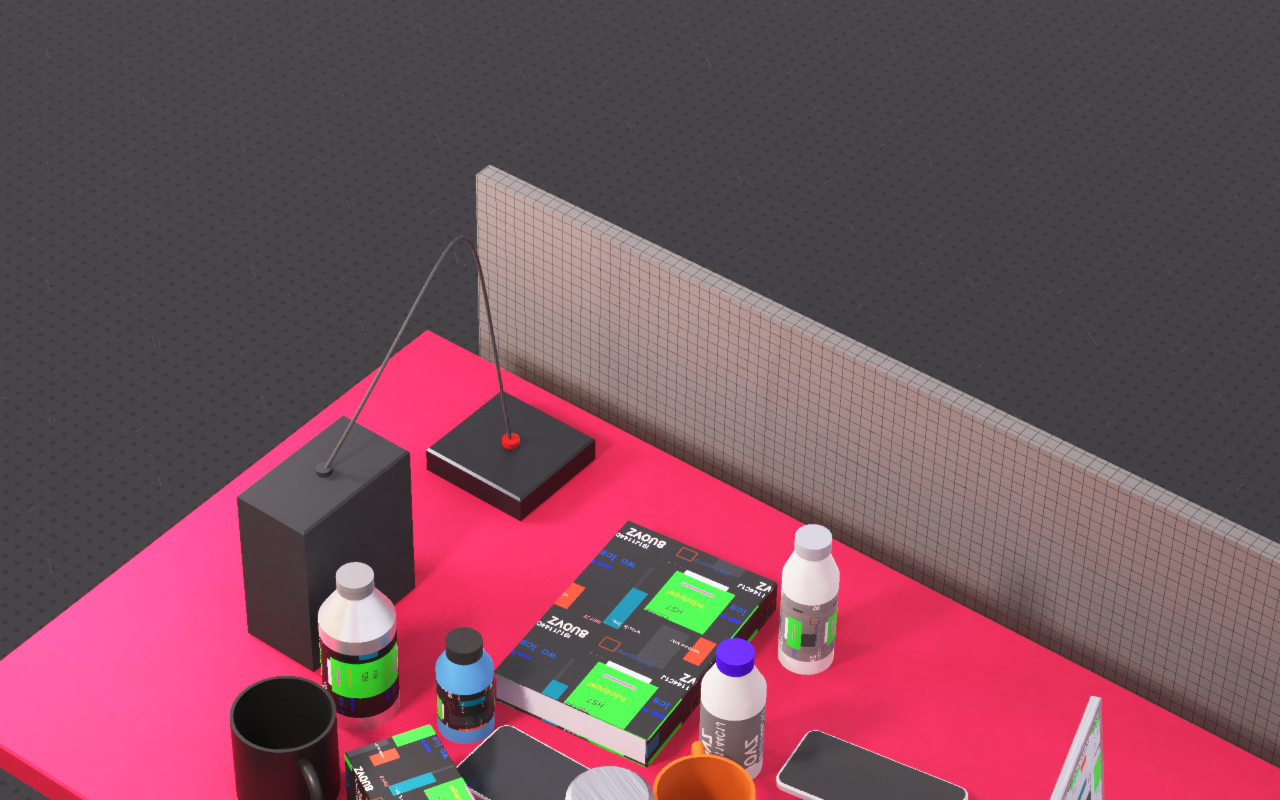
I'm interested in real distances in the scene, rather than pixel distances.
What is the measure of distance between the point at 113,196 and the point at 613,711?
1.944m

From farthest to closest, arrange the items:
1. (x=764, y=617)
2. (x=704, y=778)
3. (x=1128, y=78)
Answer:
(x=1128, y=78) → (x=764, y=617) → (x=704, y=778)

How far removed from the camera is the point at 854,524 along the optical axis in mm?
3025

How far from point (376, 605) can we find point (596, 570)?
23.7cm

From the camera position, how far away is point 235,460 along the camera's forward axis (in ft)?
13.334

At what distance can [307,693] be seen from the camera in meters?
2.666

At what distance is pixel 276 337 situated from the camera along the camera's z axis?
13.914 feet

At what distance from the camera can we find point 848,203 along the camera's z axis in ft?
14.665

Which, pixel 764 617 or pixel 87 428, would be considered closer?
pixel 764 617

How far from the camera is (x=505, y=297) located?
316.7cm

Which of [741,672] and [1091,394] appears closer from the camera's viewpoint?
[741,672]

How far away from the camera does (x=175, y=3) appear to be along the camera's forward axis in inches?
188.98

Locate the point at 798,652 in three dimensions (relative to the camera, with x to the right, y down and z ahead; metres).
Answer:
(0.130, 0.207, 2.773)

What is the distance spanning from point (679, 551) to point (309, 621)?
32.6 centimetres

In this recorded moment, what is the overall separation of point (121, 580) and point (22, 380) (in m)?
1.361

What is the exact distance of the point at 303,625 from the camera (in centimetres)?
275.0

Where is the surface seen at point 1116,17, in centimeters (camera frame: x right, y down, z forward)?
(67.9, -54.5, 481.1)
